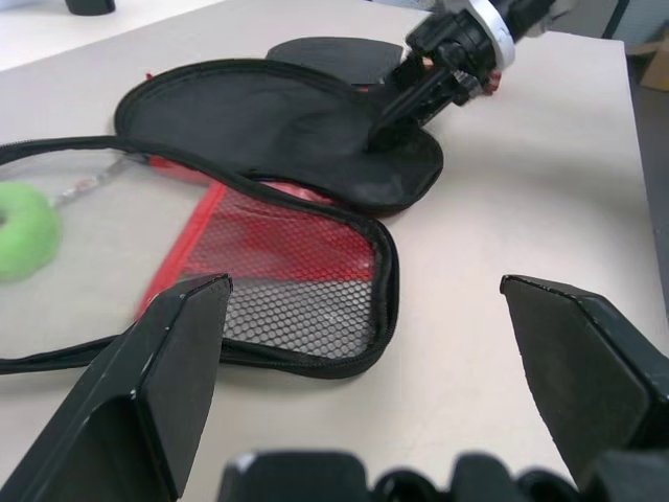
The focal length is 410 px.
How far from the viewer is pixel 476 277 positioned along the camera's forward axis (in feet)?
0.785

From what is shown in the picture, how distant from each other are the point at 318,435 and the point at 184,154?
21.7cm

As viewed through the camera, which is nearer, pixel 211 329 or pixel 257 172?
pixel 211 329

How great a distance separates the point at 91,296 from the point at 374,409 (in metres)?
0.159

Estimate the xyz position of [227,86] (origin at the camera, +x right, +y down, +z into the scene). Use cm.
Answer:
(-10.7, -16.4, 40.5)

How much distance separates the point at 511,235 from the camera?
0.267 meters

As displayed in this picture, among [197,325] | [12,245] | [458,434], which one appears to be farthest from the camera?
[12,245]

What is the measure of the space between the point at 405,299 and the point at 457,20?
7.99 inches

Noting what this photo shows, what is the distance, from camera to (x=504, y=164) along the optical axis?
12.91 inches

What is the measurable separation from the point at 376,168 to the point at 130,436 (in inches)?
10.57

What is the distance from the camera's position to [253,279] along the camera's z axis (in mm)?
223

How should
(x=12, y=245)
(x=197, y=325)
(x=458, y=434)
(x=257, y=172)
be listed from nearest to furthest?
(x=197, y=325) → (x=458, y=434) → (x=12, y=245) → (x=257, y=172)

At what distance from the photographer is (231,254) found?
0.777 feet

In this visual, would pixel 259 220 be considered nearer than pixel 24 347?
No

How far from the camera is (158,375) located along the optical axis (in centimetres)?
6.3

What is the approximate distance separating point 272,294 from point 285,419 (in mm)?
66

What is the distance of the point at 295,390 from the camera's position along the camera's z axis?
18.4 cm

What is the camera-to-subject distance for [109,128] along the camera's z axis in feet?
1.166

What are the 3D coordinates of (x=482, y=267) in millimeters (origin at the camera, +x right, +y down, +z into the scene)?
(88, 9, 246)

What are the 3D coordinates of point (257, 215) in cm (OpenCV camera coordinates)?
(-4.9, -2.3, 26.0)

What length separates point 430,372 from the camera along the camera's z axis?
195 millimetres

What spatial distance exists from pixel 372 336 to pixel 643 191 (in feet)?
0.830

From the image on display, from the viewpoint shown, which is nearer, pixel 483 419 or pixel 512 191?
pixel 483 419
